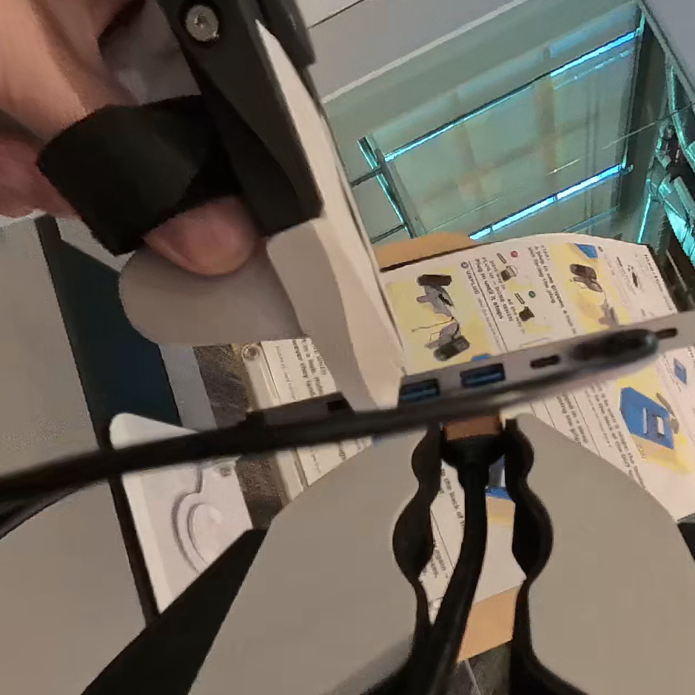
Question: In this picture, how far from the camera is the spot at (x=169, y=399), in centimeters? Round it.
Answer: 63

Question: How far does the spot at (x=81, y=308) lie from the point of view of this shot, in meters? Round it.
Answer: 0.58

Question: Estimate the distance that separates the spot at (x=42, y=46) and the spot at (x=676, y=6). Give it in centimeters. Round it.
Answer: 369

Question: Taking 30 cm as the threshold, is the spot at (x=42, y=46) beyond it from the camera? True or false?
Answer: false

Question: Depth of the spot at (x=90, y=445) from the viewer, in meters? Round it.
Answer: 0.50

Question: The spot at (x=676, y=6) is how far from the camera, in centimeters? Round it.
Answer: 300

